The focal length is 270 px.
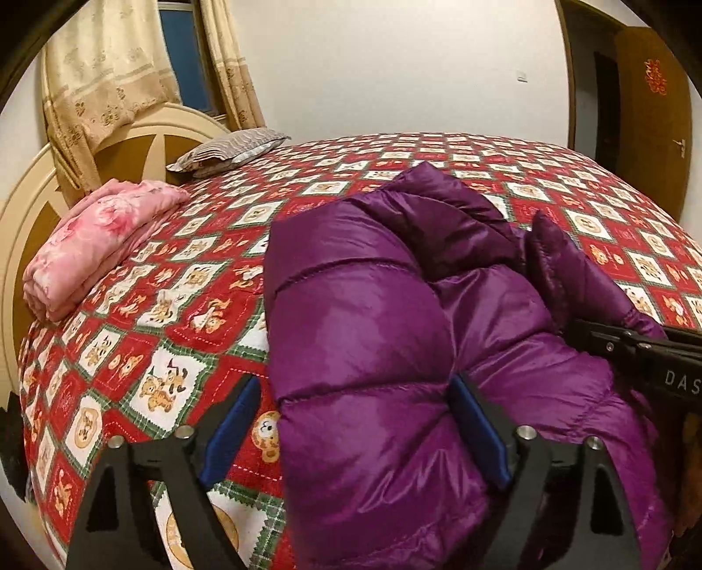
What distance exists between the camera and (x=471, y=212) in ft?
0.47

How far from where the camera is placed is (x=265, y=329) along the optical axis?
8.87 inches

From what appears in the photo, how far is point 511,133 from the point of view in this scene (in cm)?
153.8

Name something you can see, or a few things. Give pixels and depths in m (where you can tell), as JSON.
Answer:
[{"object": "wooden door", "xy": [650, 123]}, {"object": "folded pink floral blanket", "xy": [97, 246]}, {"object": "headboard", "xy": [26, 219]}, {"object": "grey striped pillow", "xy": [228, 151], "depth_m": 0.956}, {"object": "shiny purple puffer jacket", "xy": [373, 316], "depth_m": 0.106}]

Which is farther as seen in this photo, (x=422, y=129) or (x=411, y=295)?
(x=422, y=129)

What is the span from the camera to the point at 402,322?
10.7 cm

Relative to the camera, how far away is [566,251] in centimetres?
13.7

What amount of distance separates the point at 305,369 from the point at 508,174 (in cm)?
61.5

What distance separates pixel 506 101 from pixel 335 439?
2356mm

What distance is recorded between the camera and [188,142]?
1.04m

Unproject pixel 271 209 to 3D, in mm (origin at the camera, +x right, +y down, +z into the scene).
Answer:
(-151, -169, 457)

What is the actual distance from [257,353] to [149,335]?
160 mm

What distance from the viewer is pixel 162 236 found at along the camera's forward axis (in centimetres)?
51.8

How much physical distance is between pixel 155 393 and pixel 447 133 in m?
1.32

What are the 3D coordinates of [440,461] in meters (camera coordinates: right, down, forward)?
(0.028, 0.052, 0.074)

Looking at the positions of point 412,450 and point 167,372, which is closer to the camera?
point 412,450

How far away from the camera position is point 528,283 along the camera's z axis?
14.2 cm

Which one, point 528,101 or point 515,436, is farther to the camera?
point 528,101
